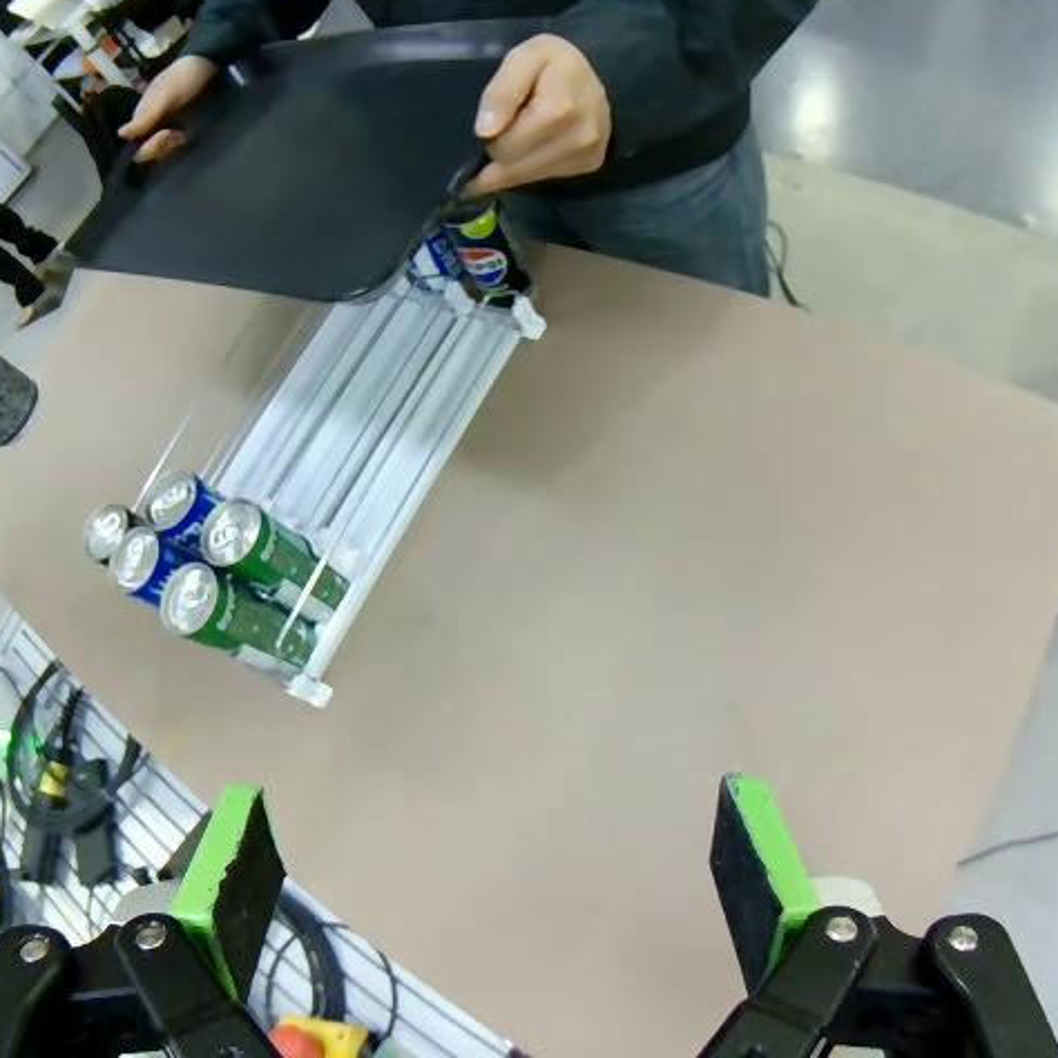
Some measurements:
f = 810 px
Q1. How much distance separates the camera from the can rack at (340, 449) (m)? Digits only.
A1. 0.714

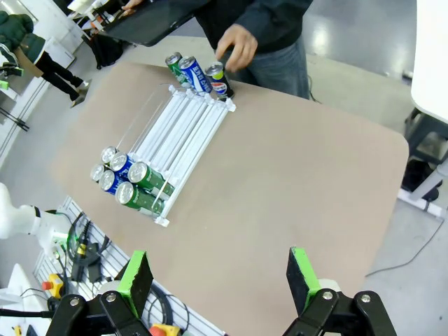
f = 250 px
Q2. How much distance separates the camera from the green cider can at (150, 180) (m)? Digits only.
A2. 0.556

